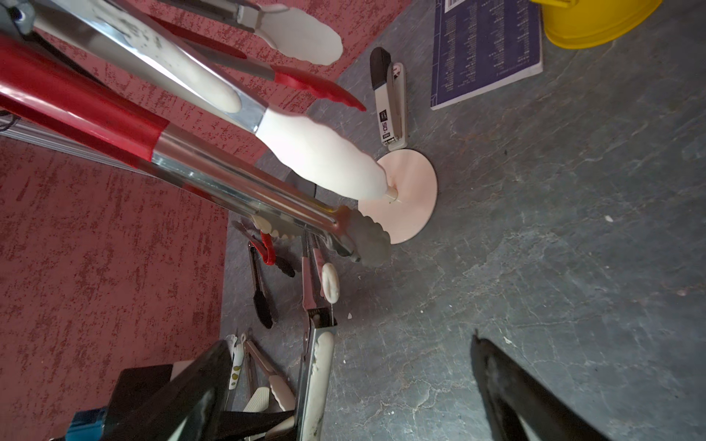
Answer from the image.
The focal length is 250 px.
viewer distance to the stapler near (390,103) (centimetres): 37.4
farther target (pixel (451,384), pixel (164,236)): pixel (164,236)
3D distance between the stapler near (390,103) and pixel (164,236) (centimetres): 76.5
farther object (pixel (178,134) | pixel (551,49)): pixel (551,49)
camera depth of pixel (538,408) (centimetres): 6.6
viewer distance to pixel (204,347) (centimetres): 74.4
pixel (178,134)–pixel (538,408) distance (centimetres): 18.8
